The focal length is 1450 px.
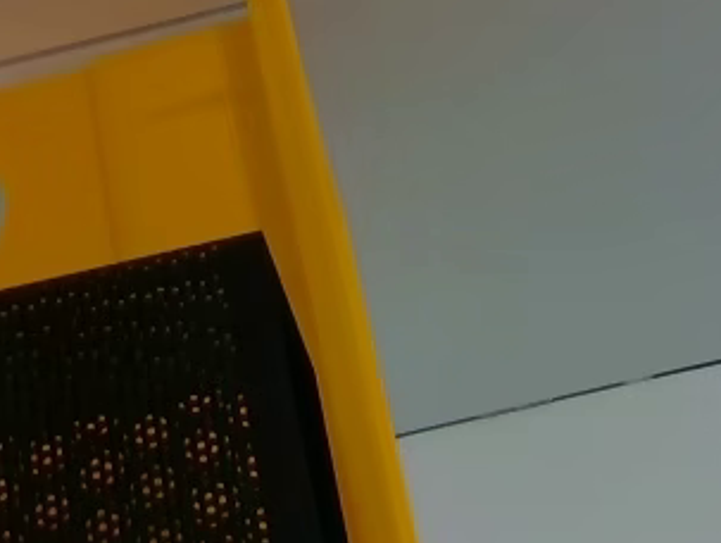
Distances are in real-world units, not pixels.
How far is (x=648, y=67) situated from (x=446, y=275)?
15.6cm

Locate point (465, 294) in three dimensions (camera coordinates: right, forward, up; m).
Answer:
(0.051, 0.711, -0.011)

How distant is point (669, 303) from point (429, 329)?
132 mm

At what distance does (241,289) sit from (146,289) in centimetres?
1.9

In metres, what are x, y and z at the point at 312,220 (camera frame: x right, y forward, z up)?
(-0.013, 0.387, 0.014)

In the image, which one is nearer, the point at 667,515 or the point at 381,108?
the point at 381,108

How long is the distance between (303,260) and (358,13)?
15.7cm

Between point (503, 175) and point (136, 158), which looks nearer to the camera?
point (136, 158)

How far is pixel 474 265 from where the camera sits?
68.7 cm

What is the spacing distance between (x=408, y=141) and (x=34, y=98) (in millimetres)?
199

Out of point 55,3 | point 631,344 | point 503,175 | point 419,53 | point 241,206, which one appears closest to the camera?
point 241,206

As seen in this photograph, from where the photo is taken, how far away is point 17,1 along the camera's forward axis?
47.4 centimetres

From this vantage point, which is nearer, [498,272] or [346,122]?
[346,122]

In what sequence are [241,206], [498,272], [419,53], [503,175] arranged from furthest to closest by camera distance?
[498,272] > [503,175] > [419,53] > [241,206]

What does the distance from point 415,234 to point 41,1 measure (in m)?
0.228

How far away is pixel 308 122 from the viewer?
402 millimetres

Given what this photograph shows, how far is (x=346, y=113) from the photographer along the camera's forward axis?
56.3 cm

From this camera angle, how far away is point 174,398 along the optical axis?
10.51 inches

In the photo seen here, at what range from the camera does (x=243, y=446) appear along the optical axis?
260mm

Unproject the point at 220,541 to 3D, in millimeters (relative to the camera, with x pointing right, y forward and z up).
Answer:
(-25, 253, -48)

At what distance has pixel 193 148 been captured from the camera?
0.408 meters

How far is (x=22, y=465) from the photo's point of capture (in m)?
0.264

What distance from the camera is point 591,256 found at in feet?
2.308
